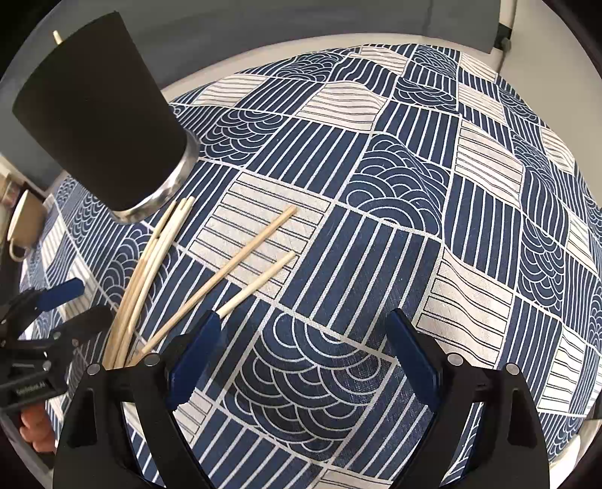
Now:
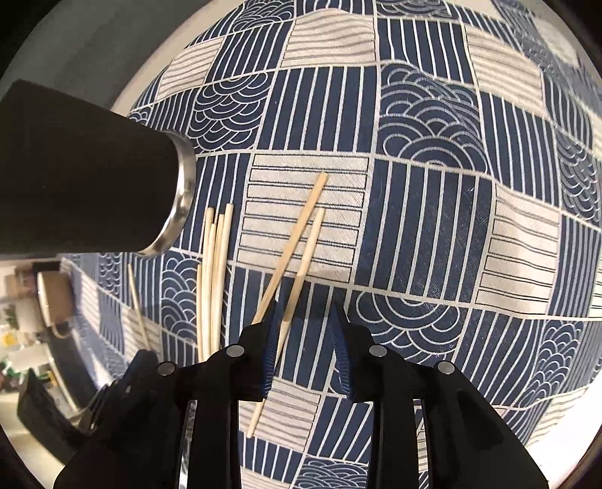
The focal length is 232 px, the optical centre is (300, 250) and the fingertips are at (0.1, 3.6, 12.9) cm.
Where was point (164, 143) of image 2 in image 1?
[181, 134]
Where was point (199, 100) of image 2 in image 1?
[223, 118]
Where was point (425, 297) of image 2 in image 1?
[345, 337]
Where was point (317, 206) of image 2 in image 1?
[276, 228]
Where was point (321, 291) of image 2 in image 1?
[248, 299]
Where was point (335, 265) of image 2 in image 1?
[269, 280]
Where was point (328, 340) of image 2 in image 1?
[236, 350]
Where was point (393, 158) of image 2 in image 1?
[352, 207]
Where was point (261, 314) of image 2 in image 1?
[190, 304]
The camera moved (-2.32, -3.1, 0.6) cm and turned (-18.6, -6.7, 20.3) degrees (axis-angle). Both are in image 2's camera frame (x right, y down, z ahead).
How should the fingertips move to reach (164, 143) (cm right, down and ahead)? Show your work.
Match in image 1: (181, 134)
Lens distortion: too large to triangulate
Estimated depth ≈ 13.8 cm
Right of the camera ≈ -10.1 cm
Down from the camera ≈ -8.0 cm
From the fingertips = (right, down, depth) - fingertips = (-10.1, -8.0, 13.8) - (0.1, 3.6, 12.9) = (-10.2, -11.6, 0.9) cm
Would closing now pinch that exact spot? no
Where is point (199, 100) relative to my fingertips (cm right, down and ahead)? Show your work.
Match in image 1: (223, 118)
Lens distortion: too large to triangulate
Estimated depth ≈ 15.7 cm
Right of the camera ≈ -8.8 cm
Down from the camera ≈ -13.0 cm
From the fingertips = (right, down, depth) - fingertips = (-8.8, -13.0, 15.7) - (0.1, 3.6, 12.9) = (-8.9, -16.6, 2.8) cm
Would closing now pinch that exact spot? no
